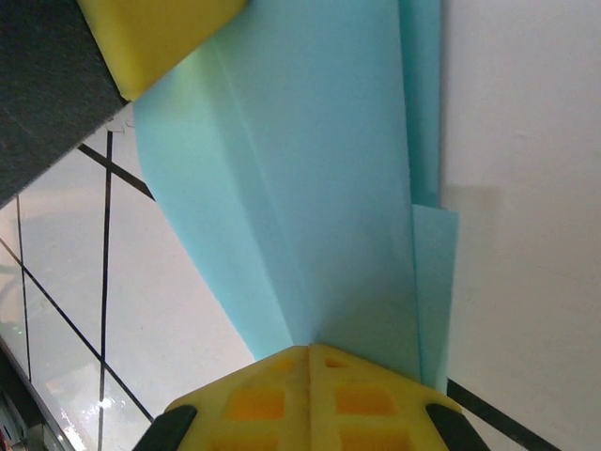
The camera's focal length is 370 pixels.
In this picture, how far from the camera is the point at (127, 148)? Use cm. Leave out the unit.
13
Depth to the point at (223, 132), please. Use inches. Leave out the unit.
4
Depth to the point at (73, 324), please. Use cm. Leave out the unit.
19
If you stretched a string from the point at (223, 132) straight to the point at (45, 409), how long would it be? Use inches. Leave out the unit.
11
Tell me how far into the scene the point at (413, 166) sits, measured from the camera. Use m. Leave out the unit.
0.07
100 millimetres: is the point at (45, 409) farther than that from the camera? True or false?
True
